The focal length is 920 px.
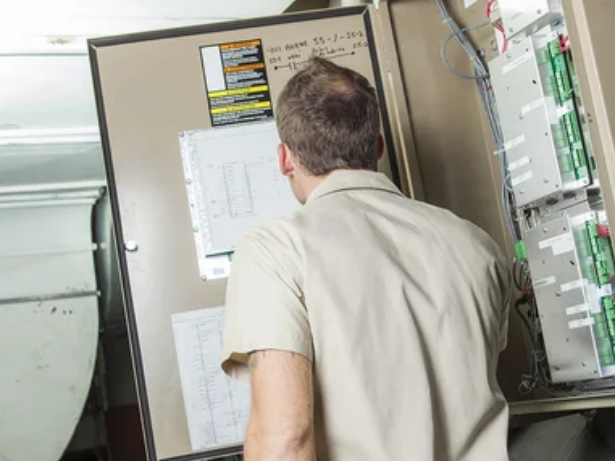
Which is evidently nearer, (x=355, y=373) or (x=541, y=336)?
(x=355, y=373)

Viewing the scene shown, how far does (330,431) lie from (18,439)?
2649 millimetres

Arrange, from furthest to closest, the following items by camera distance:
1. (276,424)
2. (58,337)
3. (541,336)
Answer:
(58,337) → (541,336) → (276,424)

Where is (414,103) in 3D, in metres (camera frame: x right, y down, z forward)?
(0.28, -0.34, 2.44)

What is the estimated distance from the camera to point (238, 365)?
1612 mm

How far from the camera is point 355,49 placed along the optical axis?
7.97 feet

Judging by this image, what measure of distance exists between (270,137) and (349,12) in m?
0.41

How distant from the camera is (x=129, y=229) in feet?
7.61

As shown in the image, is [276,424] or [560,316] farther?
[560,316]

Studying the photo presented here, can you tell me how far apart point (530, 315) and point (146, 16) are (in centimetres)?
148

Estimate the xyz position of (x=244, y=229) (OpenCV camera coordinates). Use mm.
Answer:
(-156, -2, 2308)

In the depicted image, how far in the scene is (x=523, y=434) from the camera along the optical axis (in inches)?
121

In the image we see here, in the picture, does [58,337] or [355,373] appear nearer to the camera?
[355,373]

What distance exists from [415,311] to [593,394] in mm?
607

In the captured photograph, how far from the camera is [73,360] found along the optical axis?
3971 mm

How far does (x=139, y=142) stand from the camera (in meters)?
2.34

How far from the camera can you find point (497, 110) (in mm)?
2178

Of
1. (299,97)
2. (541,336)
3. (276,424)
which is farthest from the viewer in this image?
(541,336)

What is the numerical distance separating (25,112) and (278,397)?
93.8 inches

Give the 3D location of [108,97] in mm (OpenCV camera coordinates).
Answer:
(-497, -334, 2342)

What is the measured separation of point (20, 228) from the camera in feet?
13.2

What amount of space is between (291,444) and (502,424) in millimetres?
419

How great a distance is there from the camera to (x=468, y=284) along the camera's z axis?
1.61m
